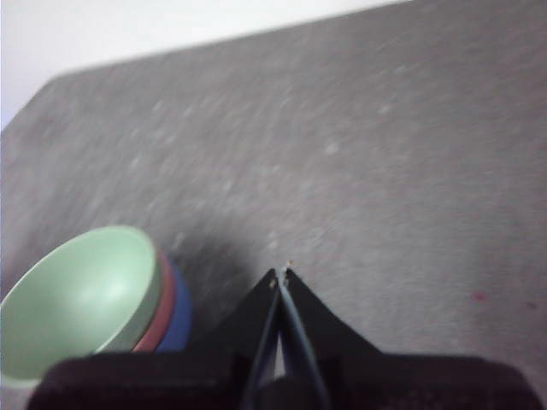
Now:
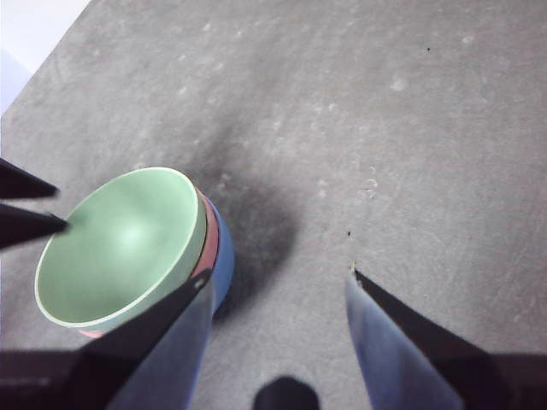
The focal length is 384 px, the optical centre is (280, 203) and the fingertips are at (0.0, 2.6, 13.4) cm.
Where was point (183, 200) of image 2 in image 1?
[137, 261]
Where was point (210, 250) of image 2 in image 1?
[166, 305]
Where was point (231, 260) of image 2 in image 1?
[188, 314]
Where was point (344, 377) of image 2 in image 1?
out of view
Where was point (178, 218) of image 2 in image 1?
[132, 278]
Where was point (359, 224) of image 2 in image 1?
[309, 269]
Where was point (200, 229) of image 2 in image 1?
[155, 287]
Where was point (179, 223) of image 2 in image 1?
[134, 282]
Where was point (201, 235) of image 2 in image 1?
[156, 292]
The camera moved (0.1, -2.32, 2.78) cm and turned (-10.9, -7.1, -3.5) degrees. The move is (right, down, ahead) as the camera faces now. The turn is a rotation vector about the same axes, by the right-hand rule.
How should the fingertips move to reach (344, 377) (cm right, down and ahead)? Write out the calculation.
Match in image 1: out of view, so can't triangulate
Depth ≈ 30.6 cm
Right of the camera = (x − centre x) × depth / focal length = (344 − 280) × 30.6 / 384 = 5.1 cm
Down from the camera = (y − centre y) × depth / focal length = (377 − 203) × 30.6 / 384 = 13.9 cm
Offset = (right, down, depth) − fingertips = (5.1, 13.9, 30.6) − (0.0, 2.6, 13.4) = (5.1, 11.3, 17.2) cm
Would the fingertips close on that exact spot? no
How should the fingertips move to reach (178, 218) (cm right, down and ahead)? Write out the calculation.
Match in image 1: (132, 278)
Lens distortion: small
With the camera's turn undone = (132, 278) rotated by (10.9, 7.1, 3.5) degrees = (185, 195)
Parallax in y = 195 − 218 = -23 px
Pixels from centre = 195 − 203 = -8 px
Depth = (focal length × move down − pixels from centre × move ahead) / parallax = (384 × (-2.32) − (-8) × 2.78) / (-23) = (-890.88 − (-22.24)) / (-23) = -868.64 / (-23) = 37.8 cm
Right of the camera = (x − centre x) × depth / focal length = (178 − 280) × 37.8 / 384 = -10.0 cm
Down from the camera = (y − centre y) × depth / focal length = (218 − 203) × 37.8 / 384 = 1.5 cm
Offset = (right, down, depth) − fingertips = (-10.0, 1.5, 37.8) − (0.0, 2.6, 13.4) = (-10.0, -1.1, 24.4) cm
Would the fingertips close on that exact spot? no
